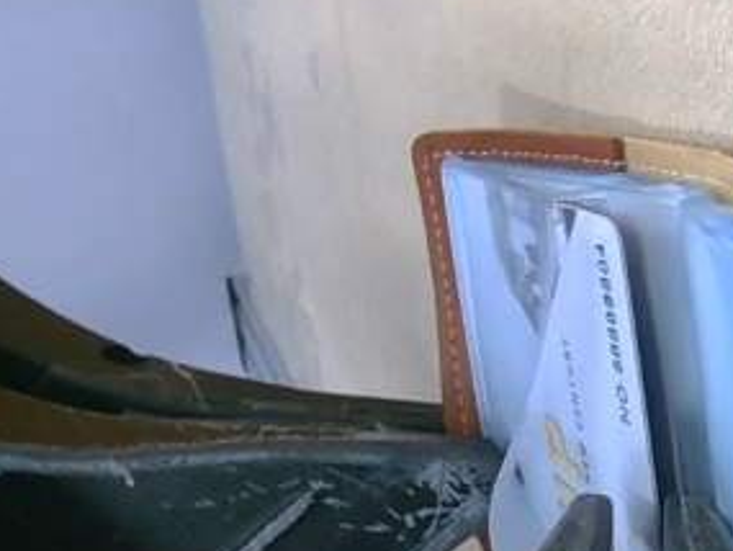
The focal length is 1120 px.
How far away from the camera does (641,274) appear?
5.15 inches

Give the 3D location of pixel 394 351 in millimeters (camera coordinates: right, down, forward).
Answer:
(9, 22, 337)

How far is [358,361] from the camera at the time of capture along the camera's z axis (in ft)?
1.32

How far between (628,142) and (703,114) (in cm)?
1.7

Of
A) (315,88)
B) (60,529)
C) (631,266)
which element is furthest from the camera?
(315,88)

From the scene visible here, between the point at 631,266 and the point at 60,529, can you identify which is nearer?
the point at 631,266

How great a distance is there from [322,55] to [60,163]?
16.52 inches

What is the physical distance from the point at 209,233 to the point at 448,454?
595mm

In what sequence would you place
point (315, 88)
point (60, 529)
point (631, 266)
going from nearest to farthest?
point (631, 266) < point (60, 529) < point (315, 88)

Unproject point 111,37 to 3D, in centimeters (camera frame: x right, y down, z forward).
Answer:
(-14.1, -13.7, 72.9)

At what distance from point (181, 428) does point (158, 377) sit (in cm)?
2.1

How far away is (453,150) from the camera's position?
19.8 centimetres

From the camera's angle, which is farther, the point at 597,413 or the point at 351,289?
the point at 351,289

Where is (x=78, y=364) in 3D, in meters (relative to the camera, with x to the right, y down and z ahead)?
(-0.052, 0.017, 0.227)

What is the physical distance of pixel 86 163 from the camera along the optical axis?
0.75m

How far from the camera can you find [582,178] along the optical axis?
151 mm

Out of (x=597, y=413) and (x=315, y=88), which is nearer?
(x=597, y=413)

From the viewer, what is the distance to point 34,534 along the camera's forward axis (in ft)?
0.69

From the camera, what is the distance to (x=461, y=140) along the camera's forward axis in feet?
0.65

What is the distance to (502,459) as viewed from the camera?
0.19 meters

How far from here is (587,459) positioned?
152mm

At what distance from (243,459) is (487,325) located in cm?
4.9
